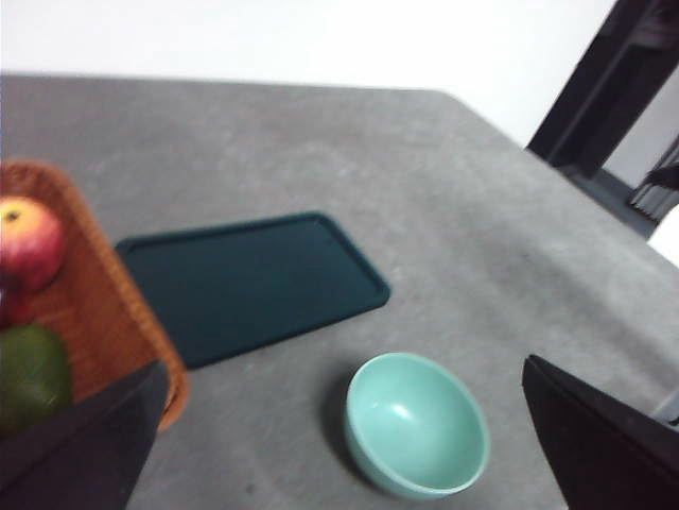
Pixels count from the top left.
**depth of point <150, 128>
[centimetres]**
66.4 centimetres.

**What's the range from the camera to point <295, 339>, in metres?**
0.479 metres.

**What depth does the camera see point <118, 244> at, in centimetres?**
48.3 centimetres.

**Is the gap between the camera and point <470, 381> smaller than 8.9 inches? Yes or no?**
No.

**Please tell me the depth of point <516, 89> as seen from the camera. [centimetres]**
144.7 centimetres.

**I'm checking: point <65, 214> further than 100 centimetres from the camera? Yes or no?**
No.

